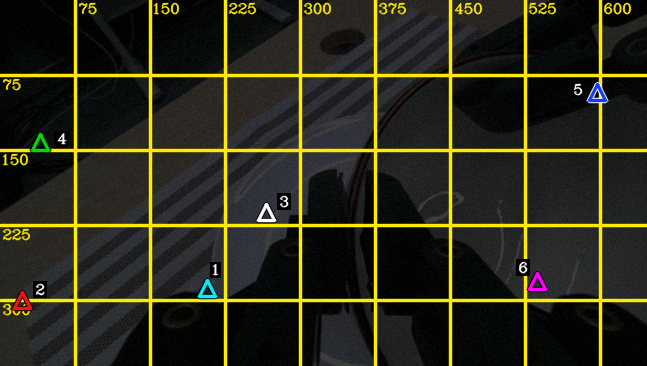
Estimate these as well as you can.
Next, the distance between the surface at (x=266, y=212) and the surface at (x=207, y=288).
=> Around 2.4in, point to point.
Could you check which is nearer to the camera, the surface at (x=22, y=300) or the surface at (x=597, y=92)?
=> The surface at (x=597, y=92) is closer.
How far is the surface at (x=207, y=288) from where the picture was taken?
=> Roughly 8.5in from the viewpoint.
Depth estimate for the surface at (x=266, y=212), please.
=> It's 9.1in away.
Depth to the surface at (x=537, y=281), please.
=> Around 4.9in.
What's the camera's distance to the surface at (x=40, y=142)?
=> About 59.8in.
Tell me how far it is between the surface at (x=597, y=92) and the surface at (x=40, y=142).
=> About 78.5in.
